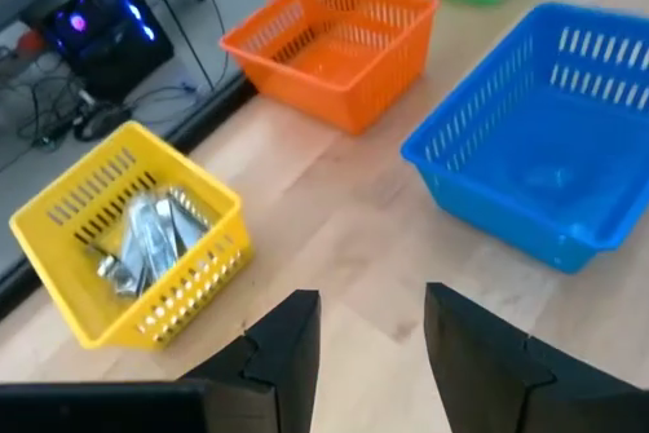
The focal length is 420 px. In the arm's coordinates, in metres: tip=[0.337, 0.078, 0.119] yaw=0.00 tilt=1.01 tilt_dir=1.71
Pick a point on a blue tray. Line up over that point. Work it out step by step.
Blue tray: pixel (544, 150)
Where the gripper would land: (406, 410)
Error right in the image ≈ 0.105 m
Error up in the image ≈ 0.149 m
Image right, in the arm's axes = (cos(yaw), sin(yaw)) = (cos(0.00), sin(0.00)) = (1.000, 0.000)
Image up, in the arm's axes = (-sin(yaw), cos(yaw)) = (0.000, 1.000)
Move = error right * image right + error up * image up = 0.105 * (1.000, 0.000) + 0.149 * (0.000, 1.000) = (0.105, 0.149) m
New position = tip + move = (0.337, 0.078) + (0.105, 0.149) = (0.442, 0.227) m
Distance to move = sqrt(0.105^2 + 0.149^2) = 0.182 m
Lined up to begin with (within 0.02 m)? 0.182 >= 0.02, so no
